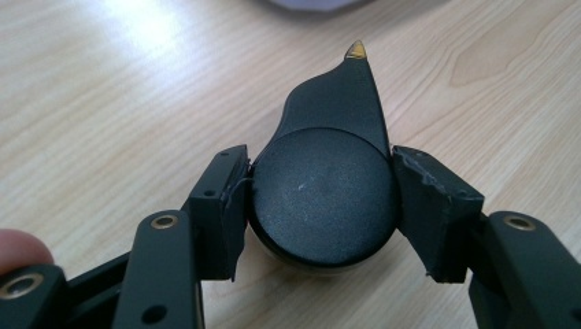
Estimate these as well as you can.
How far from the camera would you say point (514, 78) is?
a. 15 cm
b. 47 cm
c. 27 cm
a

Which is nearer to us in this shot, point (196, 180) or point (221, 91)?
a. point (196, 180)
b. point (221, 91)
a

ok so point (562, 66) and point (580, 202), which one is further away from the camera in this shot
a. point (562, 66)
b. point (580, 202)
a

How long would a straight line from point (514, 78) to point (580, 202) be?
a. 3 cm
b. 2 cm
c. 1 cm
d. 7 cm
d

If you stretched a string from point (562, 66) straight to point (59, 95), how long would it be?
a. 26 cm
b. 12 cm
a

